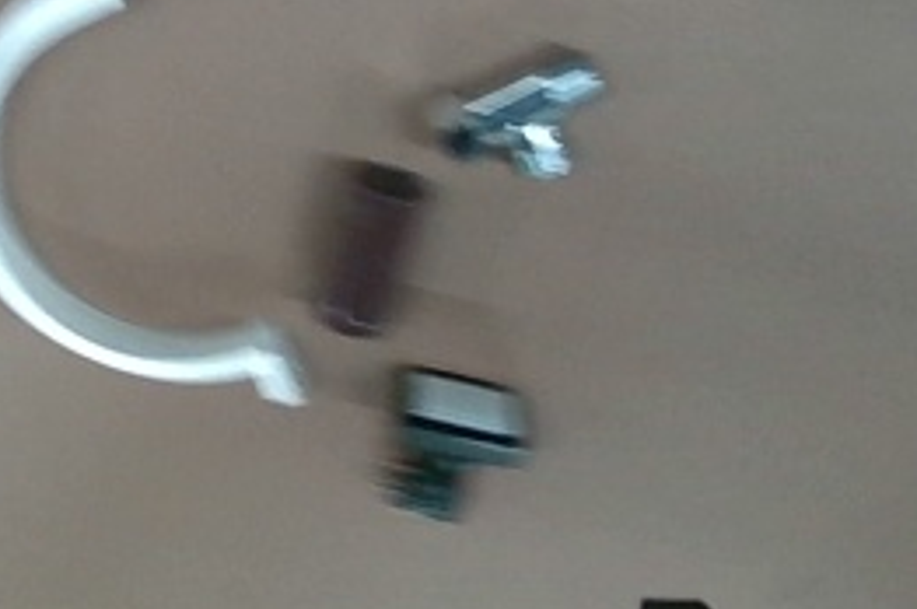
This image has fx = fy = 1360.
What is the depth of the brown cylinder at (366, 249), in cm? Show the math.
True size ~ 6.6 cm
Opposite edges: (342, 330), (392, 165)
Apparent size = sqrt((392 - 342)**2 + (330 - 165)**2) = 172 px
Distance = focal length * true size / apparent size = 1360 * 6.6 / 172 = 52.2 cm
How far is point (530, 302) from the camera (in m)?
0.535
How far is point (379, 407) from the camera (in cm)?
55.6
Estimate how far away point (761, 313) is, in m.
0.534
